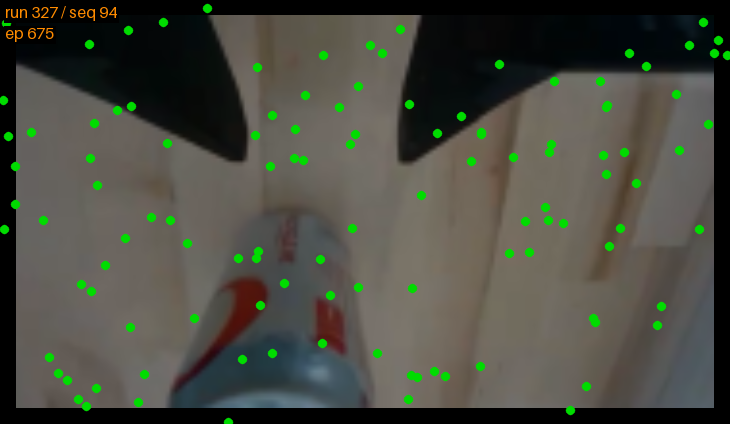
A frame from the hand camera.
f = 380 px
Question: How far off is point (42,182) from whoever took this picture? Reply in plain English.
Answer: Looks like 183mm.

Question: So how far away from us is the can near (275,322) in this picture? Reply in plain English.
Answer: Estimated at 118mm.

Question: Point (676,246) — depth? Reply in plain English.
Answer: Looks like 252mm.

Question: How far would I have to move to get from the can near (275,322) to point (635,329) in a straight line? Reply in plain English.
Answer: Best guess: 275mm.

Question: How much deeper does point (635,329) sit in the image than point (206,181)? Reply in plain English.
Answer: Just about 79mm.

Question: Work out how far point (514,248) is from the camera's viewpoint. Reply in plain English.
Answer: It's 235mm away.

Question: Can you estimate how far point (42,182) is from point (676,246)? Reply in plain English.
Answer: Around 375mm, point to point.

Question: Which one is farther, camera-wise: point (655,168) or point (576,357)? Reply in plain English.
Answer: Point (576,357) lies farther out.

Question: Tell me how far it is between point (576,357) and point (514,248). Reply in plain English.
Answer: Estimated: 109mm.

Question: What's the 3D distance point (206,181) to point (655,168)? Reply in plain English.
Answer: About 259mm apart.

